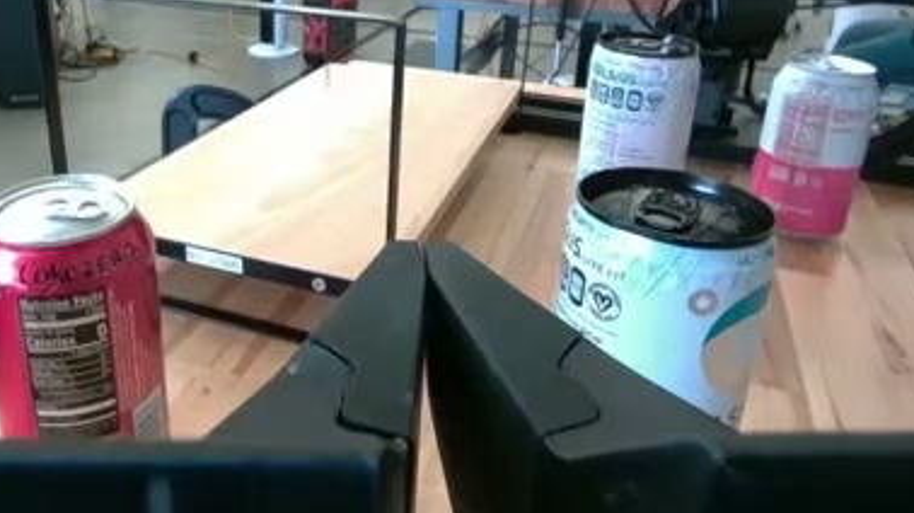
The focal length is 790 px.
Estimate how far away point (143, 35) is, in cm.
432.3
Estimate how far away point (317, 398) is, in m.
0.063
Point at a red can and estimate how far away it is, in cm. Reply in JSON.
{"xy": [66, 277], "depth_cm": 26.4}
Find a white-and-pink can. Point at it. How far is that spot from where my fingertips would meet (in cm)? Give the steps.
Where the fingertips would meet: pixel (426, 279), depth ~ 11.0 cm
White-and-pink can: pixel (818, 124), depth ~ 52.9 cm
Forward = object depth - fingertip depth = 52.9 - 11.0 = 41.9 cm
Right of the fingertips ~ 30.6 cm
Down from the fingertips ~ -3.1 cm
Total distance = sqrt(forward**2 + right**2 + down**2) = sqrt(41.9**2 + 30.6**2 + (-3.1)**2) = 52.0 cm
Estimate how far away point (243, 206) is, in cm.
47.9
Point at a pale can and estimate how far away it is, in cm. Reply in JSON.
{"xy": [668, 245], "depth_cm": 20.5}
